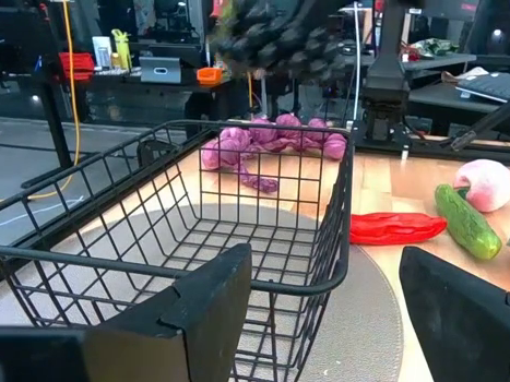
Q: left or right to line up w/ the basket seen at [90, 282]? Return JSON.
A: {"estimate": "left"}
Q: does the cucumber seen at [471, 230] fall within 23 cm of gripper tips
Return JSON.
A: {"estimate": false}
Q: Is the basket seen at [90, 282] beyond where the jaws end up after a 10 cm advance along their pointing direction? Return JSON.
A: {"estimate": true}
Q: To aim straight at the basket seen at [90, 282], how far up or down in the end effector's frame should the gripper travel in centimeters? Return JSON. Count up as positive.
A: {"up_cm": -15.0}
